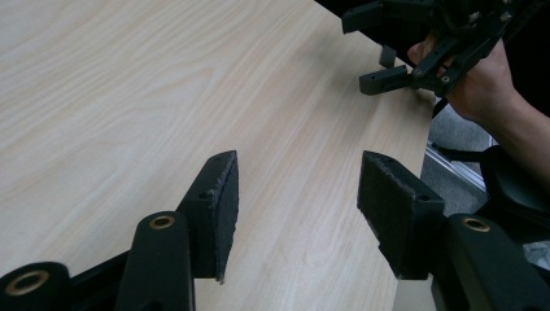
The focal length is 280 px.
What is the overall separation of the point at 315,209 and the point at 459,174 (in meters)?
1.27

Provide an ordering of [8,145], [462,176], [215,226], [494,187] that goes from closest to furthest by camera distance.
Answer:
1. [215,226]
2. [8,145]
3. [494,187]
4. [462,176]

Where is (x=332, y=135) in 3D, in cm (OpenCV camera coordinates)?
(5.7, -2.0, 28.1)

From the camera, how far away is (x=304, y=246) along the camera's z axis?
0.709 feet

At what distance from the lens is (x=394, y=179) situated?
0.264ft

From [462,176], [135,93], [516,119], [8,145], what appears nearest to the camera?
[8,145]

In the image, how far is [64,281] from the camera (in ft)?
0.17

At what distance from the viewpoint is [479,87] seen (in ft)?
0.95

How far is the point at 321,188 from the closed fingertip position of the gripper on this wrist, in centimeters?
13.8

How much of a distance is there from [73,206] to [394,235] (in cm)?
18.8

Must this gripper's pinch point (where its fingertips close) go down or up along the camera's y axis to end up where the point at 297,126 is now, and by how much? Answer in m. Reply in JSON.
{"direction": "up", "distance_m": 0.036}

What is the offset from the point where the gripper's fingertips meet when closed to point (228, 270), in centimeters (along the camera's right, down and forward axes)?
(-4.1, 7.0, 7.7)

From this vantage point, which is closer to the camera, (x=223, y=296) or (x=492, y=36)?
(x=223, y=296)

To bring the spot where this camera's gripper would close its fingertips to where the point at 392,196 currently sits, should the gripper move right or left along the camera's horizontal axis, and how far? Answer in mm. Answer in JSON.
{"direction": "right", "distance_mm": 24}

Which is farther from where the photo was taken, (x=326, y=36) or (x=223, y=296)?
(x=326, y=36)

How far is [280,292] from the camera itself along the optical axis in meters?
0.20

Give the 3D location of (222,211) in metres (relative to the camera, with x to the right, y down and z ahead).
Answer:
(-0.015, 0.016, 0.080)

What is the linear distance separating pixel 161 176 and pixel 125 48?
0.419ft

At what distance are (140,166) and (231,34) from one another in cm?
17.7

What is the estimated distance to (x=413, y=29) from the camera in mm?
282

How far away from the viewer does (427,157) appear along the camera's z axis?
122.1 centimetres

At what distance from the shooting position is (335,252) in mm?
223

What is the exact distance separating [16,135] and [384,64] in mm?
375

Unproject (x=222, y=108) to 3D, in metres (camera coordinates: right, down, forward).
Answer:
(-0.047, -0.043, 0.252)

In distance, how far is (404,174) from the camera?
0.273ft

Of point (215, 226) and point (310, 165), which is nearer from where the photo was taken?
point (215, 226)
